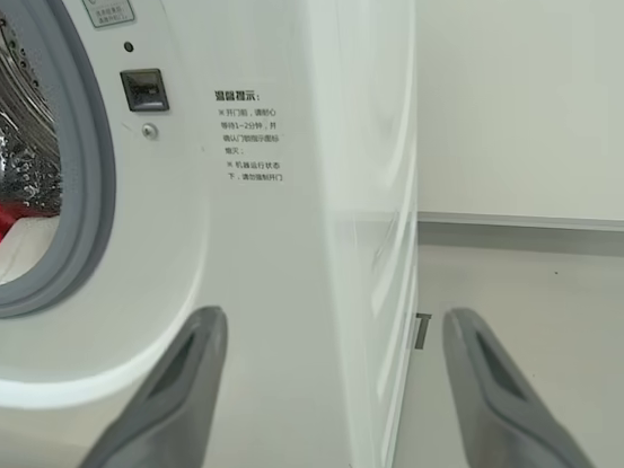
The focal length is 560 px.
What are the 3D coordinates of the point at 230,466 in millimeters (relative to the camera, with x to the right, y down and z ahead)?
(-64, 178, 414)

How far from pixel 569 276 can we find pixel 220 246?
0.758 m

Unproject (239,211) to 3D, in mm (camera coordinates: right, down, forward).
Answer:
(-38, -12, 299)

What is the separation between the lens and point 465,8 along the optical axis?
2.549 ft

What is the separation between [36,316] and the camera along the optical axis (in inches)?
15.93

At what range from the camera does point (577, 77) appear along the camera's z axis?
0.785 meters

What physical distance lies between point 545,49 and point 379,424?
0.568m

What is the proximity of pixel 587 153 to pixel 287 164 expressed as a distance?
0.691 m

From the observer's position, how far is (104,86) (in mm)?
303

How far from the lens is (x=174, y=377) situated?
9.2cm

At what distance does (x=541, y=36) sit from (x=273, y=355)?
0.629 metres

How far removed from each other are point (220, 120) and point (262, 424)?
21.4cm

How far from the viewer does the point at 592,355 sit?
0.741 metres

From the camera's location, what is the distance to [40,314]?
0.402 metres

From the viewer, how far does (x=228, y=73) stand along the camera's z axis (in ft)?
0.871

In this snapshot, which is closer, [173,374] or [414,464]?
[173,374]

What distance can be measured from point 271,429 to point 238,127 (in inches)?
8.42

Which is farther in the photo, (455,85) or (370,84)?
(455,85)

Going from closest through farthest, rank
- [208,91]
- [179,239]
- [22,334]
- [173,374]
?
[173,374], [208,91], [179,239], [22,334]

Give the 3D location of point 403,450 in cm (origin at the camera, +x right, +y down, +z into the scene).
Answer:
(10.6, 25.1, 62.7)

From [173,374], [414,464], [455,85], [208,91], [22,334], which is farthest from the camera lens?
[455,85]

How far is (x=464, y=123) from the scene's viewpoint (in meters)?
0.852

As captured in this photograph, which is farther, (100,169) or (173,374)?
(100,169)
